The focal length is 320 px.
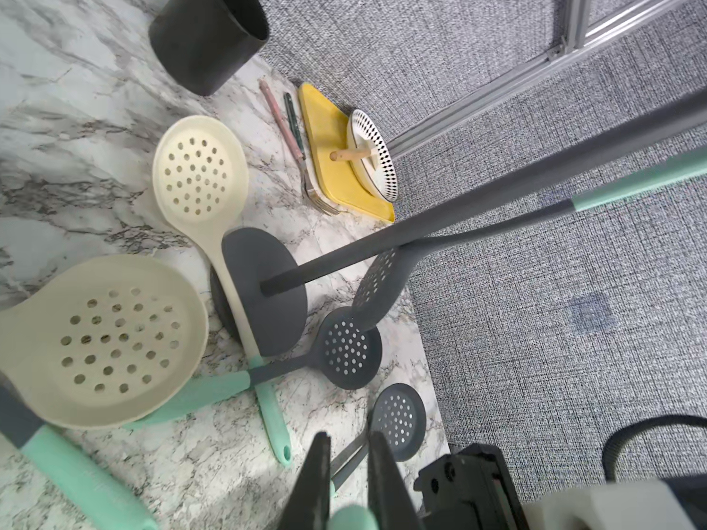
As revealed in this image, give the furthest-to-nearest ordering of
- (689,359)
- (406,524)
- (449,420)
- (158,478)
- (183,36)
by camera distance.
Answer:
(449,420), (689,359), (183,36), (158,478), (406,524)

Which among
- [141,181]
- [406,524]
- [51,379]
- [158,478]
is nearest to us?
[406,524]

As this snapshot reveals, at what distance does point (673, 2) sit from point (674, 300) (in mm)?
515

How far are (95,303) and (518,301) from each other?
73.0cm

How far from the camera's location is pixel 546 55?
27.08 inches

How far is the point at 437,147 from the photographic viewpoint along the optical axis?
810mm

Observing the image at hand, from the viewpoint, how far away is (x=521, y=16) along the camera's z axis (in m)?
0.591

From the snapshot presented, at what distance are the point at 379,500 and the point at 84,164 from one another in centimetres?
28.8

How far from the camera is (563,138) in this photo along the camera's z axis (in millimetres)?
684

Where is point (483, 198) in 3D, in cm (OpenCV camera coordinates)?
(9.5, -4.5, 23.6)

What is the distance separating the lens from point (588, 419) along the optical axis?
633mm

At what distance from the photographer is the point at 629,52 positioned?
64.2 cm

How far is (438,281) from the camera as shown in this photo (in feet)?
2.579

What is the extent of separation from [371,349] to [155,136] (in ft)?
1.129

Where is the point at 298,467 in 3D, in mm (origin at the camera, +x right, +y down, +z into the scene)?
(-57, 197, 324)

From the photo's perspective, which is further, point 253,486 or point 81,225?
point 253,486

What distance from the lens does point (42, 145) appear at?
0.211 metres

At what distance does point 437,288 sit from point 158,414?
668 mm

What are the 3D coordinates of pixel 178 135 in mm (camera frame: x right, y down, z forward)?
(-144, -99, 256)

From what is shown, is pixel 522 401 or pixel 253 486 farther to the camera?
pixel 522 401

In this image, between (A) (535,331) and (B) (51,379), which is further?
(A) (535,331)

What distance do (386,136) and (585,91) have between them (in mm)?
420

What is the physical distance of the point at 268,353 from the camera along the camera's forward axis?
12.89 inches
